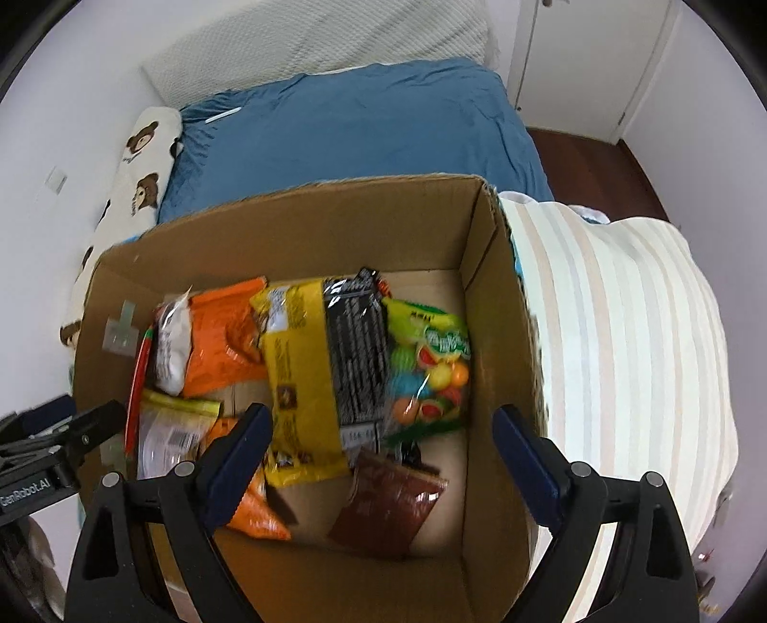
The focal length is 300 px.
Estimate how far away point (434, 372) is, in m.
0.182
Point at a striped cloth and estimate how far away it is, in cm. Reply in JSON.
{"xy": [624, 310], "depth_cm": 18.1}
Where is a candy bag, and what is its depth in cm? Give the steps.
Pixel: (430, 358)
Edge pixels: (426, 306), (428, 436)
Size in pixels = sqrt((428 - 426)^2 + (436 - 306)^2) = 130 px
True size: about 8.6 cm
Distance from the camera = focal length * true size / size in pixels = 300 * 8.6 / 130 = 19.8 cm
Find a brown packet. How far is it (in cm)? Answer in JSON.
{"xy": [392, 498], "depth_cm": 18.3}
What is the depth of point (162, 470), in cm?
17.2
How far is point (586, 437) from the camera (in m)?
0.170
